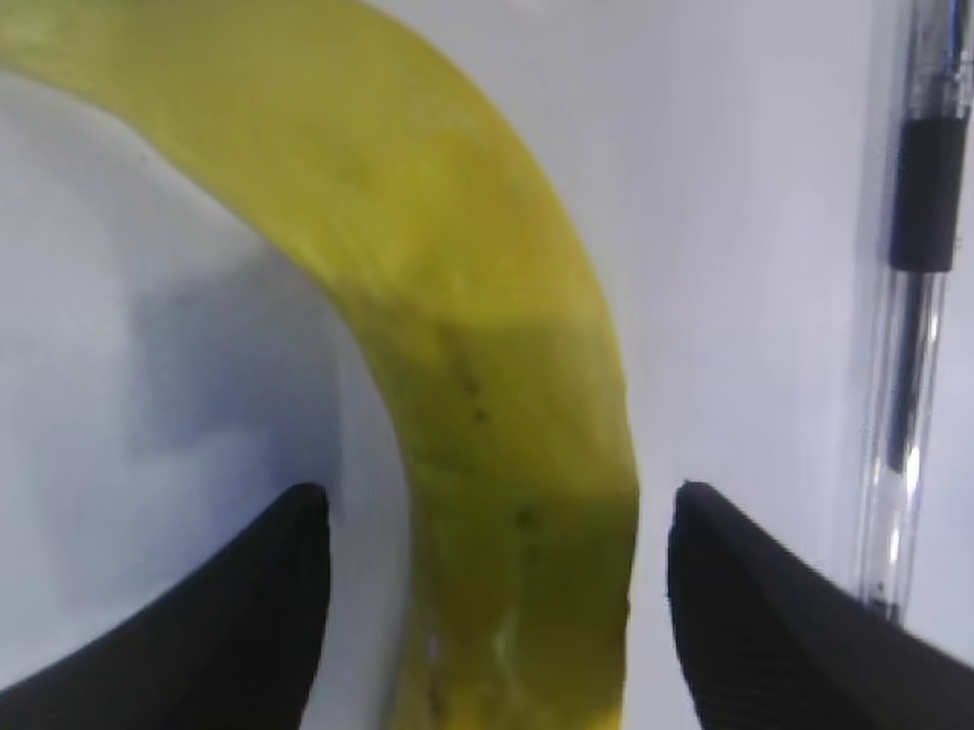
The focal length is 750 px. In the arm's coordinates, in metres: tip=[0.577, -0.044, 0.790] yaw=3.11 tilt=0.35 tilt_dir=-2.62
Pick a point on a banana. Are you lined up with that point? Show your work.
Banana: pixel (495, 447)
Spot straight below the gripper: (501, 537)
Gap right in the image: about -0.006 m
Gap up in the image: about 0.020 m
Image right, in the arm's axes = (cos(yaw), sin(yaw)) = (cos(3.11), sin(3.11)) = (-1.000, 0.032)
Image up, in the arm's axes = (-sin(yaw), cos(yaw)) = (-0.032, -1.000)
Move = gap right * image right + gap up * image up = -0.006 * (-1.000, 0.032) + 0.020 * (-0.032, -1.000) = (0.005, -0.020) m
Target = tip + move = (0.577, -0.044) + (0.005, -0.020) = (0.582, -0.064) m
Length of the move = sqrt(0.005^2 + (-0.020)^2) = 0.021 m
Lined up (within 0.02 m)? 0.021 >= 0.02, so no
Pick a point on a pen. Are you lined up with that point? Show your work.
Pen: pixel (938, 75)
Spot straight below the gripper: (501, 537)
Gap right in the image: about 0.095 m
Gap up in the image: about 0.077 m
Image right, in the arm's axes = (cos(yaw), sin(yaw)) = (cos(3.11), sin(3.11)) = (-1.000, 0.032)
Image up, in the arm's axes = (-sin(yaw), cos(yaw)) = (-0.032, -1.000)
Move = gap right * image right + gap up * image up = 0.095 * (-1.000, 0.032) + 0.077 * (-0.032, -1.000) = (-0.097, -0.074) m
Target = tip + move = (0.577, -0.044) + (-0.097, -0.074) = (0.480, -0.118) m
Length of the move = sqrt((-0.097)^2 + (-0.074)^2) = 0.122 m
Lined up (within 0.02 m)? 0.122 >= 0.02, so no
